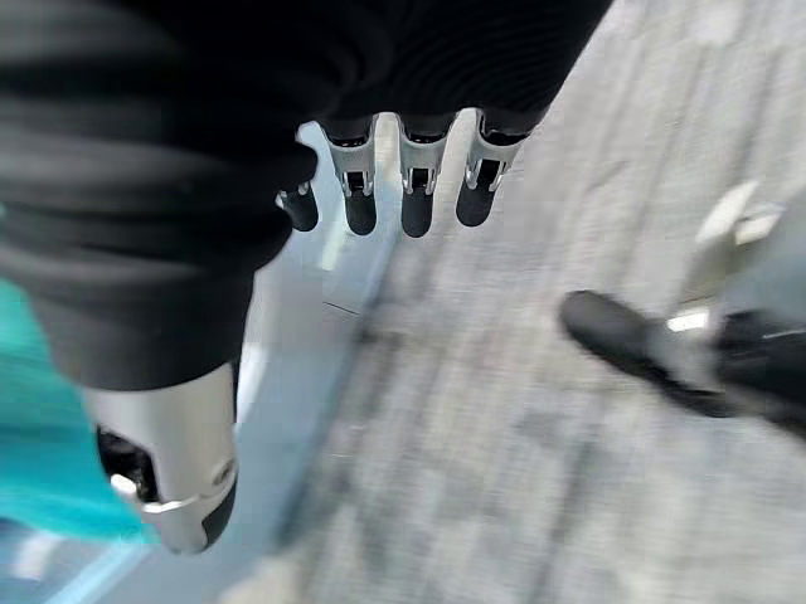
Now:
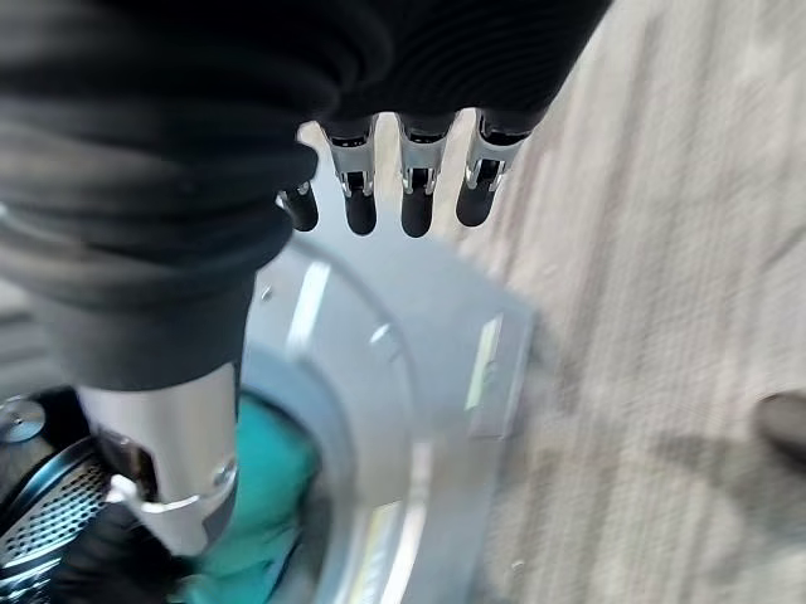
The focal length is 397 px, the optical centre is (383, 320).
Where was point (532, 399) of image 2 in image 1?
[387, 289]
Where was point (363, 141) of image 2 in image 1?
on the gripper
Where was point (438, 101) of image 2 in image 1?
on the gripper
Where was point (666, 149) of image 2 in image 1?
hidden
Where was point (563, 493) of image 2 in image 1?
[402, 370]
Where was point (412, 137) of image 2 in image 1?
on the gripper
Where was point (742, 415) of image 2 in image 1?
[547, 308]
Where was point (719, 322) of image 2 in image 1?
[546, 233]
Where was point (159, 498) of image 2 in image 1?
on the gripper
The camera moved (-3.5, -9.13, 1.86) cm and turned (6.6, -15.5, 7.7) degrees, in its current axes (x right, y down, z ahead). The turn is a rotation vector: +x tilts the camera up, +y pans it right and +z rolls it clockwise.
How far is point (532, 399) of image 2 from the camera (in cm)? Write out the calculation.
Same point in image 1: (387, 289)
Lens distortion: small
With the camera's turn undone = (387, 289) rotated by (-6.6, 15.5, -7.7) degrees = (496, 327)
Shift in y = 327 - 399 = -72 px
Pixels from centre = 327 - 320 = 7 px
Depth = (focal length · move down - pixels from centre · move ahead) / shift = (397 · (-9.13) - 7 · 1.86) / (-72) = (-3624.61 - 13.02) / (-72) = -3637.63 / (-72) = 50.5 cm
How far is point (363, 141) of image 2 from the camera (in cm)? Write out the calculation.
Same point in image 1: it moves with the camera, so can't triangulate
Estimated depth ≈ 12.9 cm
